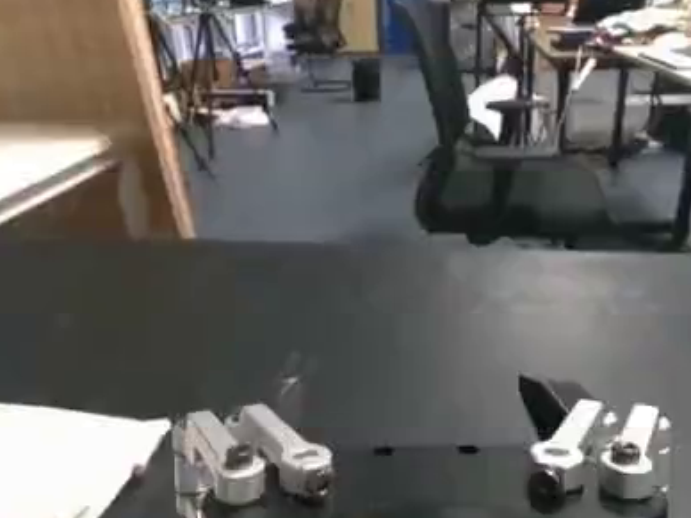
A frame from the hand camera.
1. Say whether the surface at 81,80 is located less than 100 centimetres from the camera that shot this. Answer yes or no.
no
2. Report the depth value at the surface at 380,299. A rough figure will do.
53 centimetres
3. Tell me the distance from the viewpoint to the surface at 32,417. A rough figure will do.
42 centimetres
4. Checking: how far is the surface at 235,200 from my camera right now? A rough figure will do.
334 centimetres
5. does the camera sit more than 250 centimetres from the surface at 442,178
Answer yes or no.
no
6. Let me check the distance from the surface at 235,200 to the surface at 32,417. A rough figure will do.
298 centimetres
